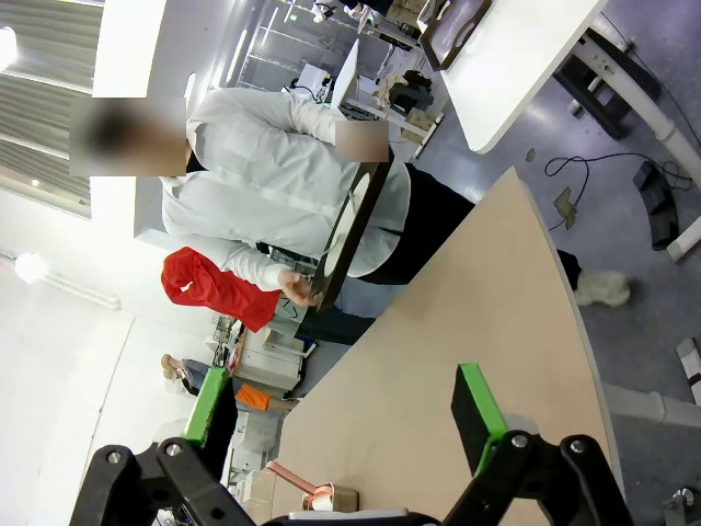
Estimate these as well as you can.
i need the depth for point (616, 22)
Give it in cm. Its depth is about 131.5 cm.
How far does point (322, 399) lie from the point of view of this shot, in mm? Estimated at 1030 mm.
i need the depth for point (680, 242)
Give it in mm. The depth is 923 mm.
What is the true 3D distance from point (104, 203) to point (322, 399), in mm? It's about 4349 mm.
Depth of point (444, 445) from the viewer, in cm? It's 50.4 cm away.
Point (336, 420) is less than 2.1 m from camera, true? Yes
